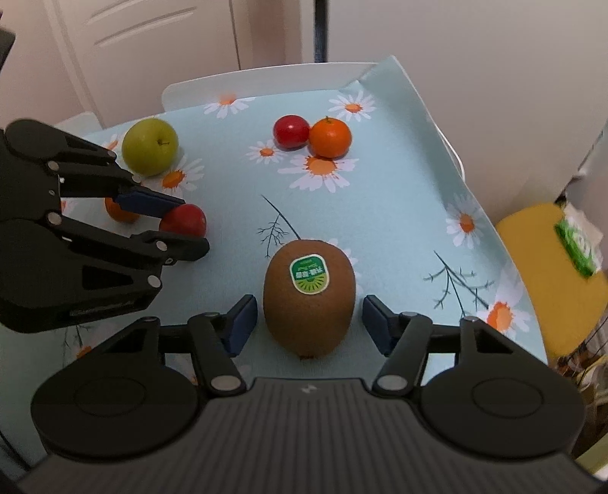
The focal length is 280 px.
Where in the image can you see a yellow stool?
(550, 281)

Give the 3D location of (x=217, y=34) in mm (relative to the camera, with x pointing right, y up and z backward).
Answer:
(-357, 792, -886)

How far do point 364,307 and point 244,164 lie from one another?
0.166 m

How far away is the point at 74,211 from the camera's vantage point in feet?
0.714

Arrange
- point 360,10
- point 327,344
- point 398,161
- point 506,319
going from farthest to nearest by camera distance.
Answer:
point 360,10, point 398,161, point 506,319, point 327,344

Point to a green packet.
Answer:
[577,243]

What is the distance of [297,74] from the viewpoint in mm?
289

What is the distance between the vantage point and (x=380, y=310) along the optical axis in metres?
0.115

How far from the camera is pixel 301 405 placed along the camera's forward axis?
0.050 m

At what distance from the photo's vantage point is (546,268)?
52.3cm

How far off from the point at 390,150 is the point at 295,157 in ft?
0.285

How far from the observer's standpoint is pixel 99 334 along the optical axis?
150mm

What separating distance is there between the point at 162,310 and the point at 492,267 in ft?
0.744

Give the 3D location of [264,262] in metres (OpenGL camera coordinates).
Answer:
(-0.028, -0.019, -0.185)

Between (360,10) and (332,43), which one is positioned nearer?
(360,10)

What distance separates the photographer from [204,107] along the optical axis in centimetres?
29.7

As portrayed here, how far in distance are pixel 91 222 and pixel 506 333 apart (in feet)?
1.139

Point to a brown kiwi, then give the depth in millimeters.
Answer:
[310, 294], 118 millimeters

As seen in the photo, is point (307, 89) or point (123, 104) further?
point (123, 104)

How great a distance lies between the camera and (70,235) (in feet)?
0.298
